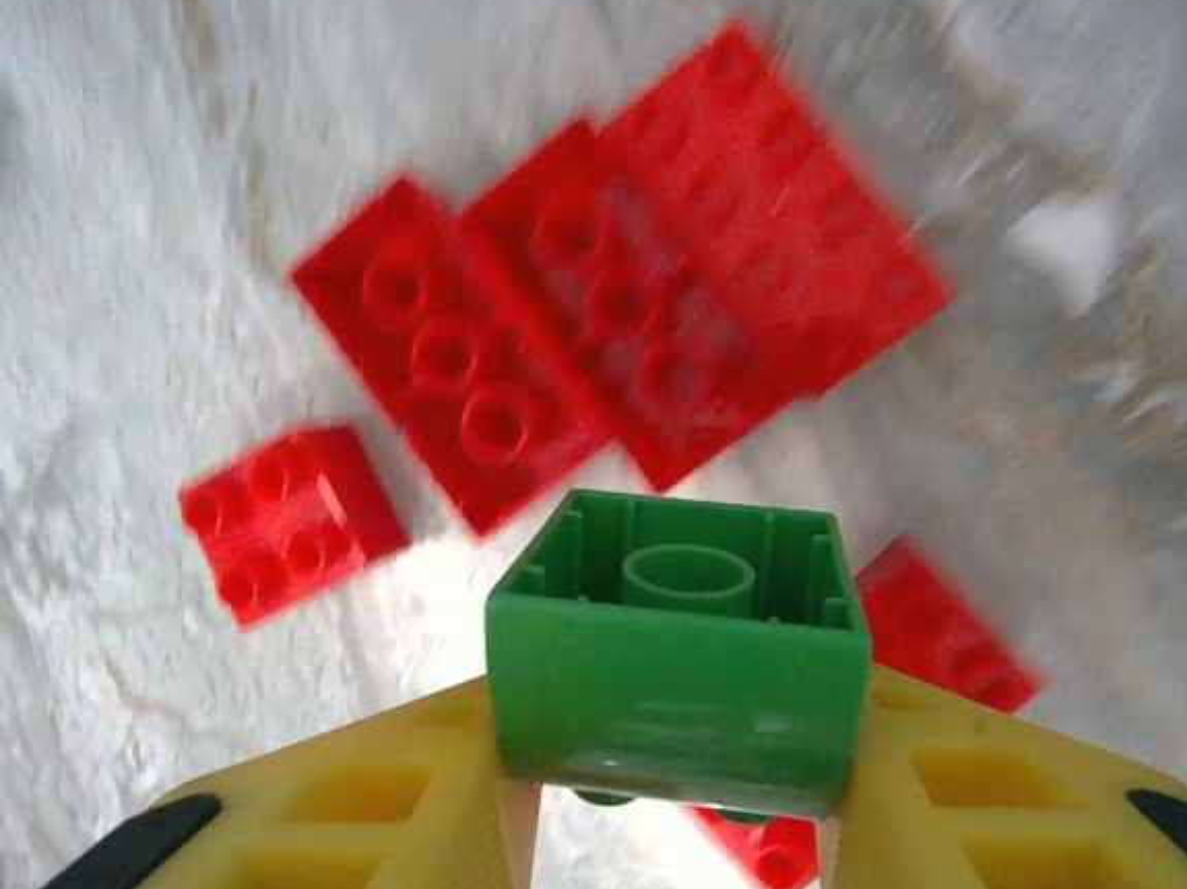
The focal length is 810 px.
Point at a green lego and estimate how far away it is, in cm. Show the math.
Location: (682, 661)
Opposite edges: (487, 637), (867, 675)
Apparent size = √((867 - 487)² + (675 - 637)²) = 382 px
Physical size ≈ 3.3 cm
Distance from the camera = focal length × physical size / apparent size = 810 × 3.3 / 382 = 7.0 cm
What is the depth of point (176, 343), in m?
0.181
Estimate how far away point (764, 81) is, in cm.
14.2
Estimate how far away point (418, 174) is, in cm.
17.2
